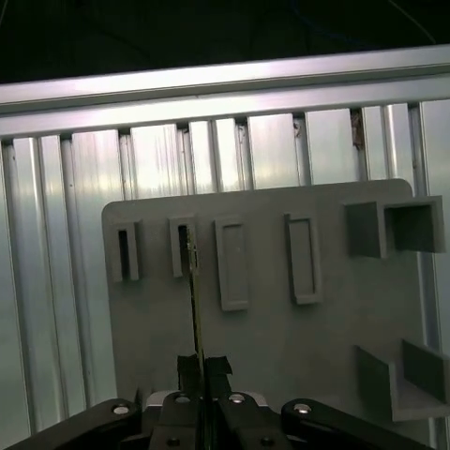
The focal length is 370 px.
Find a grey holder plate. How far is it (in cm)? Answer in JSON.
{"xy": [314, 319], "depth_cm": 24.5}
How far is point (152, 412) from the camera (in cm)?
11.0
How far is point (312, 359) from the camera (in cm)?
24.6
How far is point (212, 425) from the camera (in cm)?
11.9
